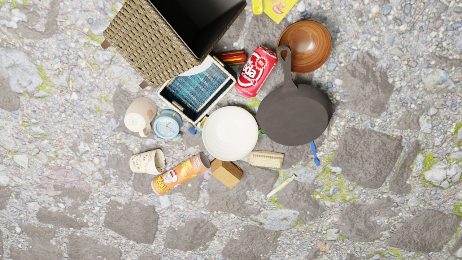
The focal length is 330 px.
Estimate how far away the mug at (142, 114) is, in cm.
102.4
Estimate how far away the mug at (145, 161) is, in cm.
113.7
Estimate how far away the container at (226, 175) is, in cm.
113.4
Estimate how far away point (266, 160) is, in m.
1.10
